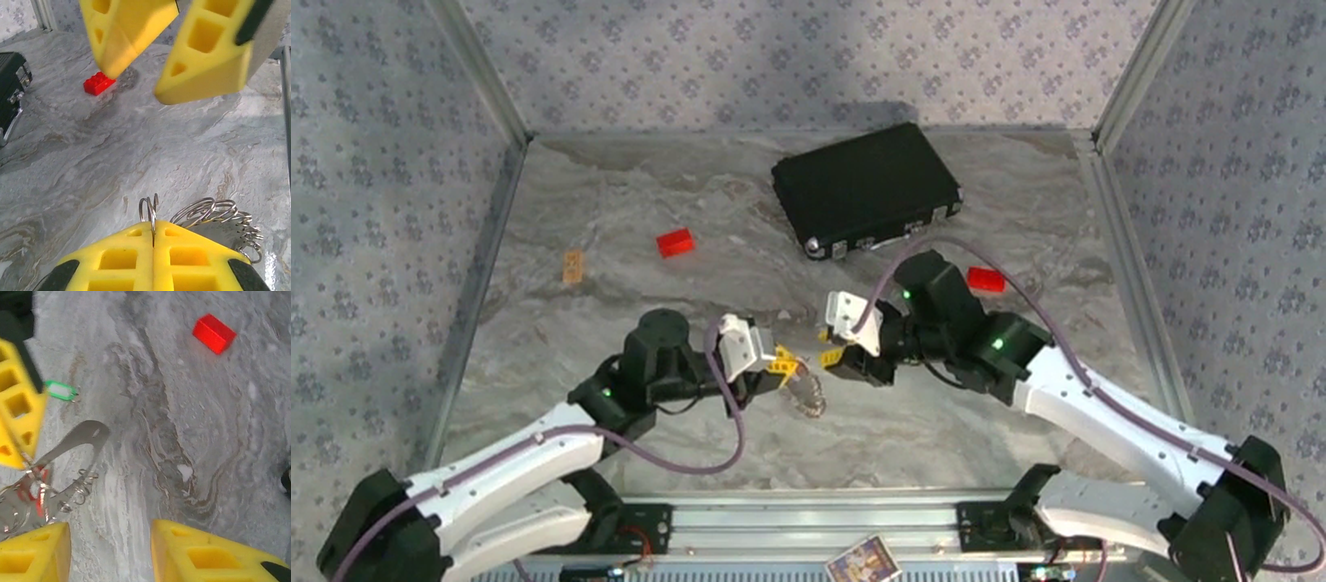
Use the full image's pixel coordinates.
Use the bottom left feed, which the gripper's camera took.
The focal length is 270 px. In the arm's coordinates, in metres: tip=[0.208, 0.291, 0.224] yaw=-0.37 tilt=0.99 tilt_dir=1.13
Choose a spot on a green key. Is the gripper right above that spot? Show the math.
Green key: at (60, 390)
Spot straight below the gripper: (88, 573)
Offset right in the image ≈ -0.043 m
Offset up in the image ≈ 0.218 m
Image right, in the arm's axes = (cos(yaw), sin(yaw)) = (cos(-0.37), sin(-0.37)) = (0.932, -0.362)
Image up, in the arm's axes = (-sin(yaw), cos(yaw)) = (0.362, 0.932)
Move = offset right × image right + offset up × image up = -0.043 × (0.932, -0.362) + 0.218 × (0.362, 0.932) = (0.039, 0.219) m
New position = tip + move = (0.208, 0.291) + (0.039, 0.219) = (0.247, 0.510) m
Length of the move = √(0.039² + 0.219²) = 0.222 m
Lined up (within 0.02 m)? 0.222 ≥ 0.02, so no
